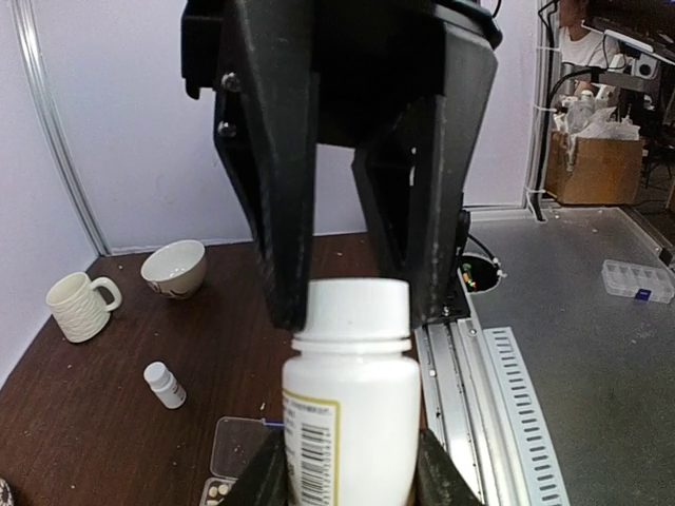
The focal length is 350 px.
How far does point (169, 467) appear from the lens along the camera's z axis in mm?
314

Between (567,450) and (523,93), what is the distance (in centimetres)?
58.4

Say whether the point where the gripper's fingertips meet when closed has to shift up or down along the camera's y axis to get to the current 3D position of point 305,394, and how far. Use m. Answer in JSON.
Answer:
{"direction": "up", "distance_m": 0.026}

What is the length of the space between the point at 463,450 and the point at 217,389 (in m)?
0.295

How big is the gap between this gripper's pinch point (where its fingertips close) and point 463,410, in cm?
30.3

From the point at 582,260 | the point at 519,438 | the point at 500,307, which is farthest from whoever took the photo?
the point at 582,260

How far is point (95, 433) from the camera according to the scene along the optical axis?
34.4 centimetres

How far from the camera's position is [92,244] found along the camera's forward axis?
2.409ft

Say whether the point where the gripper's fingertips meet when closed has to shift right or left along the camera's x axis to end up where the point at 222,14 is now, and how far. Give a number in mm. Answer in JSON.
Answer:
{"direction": "left", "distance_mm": 38}

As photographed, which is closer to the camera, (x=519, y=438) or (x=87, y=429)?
(x=519, y=438)

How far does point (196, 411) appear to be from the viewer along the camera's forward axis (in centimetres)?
37.7

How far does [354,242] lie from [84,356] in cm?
51.4

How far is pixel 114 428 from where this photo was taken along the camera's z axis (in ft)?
1.159

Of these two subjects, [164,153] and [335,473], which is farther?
[164,153]

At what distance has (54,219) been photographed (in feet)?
1.989

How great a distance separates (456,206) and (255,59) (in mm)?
57

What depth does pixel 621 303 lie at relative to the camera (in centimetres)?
42.8

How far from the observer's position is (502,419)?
329 millimetres

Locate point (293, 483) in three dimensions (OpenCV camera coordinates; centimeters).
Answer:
(-1.2, 5.1, 7.1)

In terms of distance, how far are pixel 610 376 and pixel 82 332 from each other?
0.777m

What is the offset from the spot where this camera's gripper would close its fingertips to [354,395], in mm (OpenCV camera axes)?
(0, -27, -25)

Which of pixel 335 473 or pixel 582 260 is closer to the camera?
pixel 335 473

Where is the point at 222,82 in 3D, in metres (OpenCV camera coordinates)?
(-0.036, -0.053, 0.090)

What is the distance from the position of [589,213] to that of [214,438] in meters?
0.789

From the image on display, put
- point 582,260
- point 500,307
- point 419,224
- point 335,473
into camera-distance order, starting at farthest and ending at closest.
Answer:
point 582,260 → point 500,307 → point 419,224 → point 335,473

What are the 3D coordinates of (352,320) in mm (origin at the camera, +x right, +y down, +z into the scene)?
(1, 12, 72)

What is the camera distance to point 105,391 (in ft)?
1.318
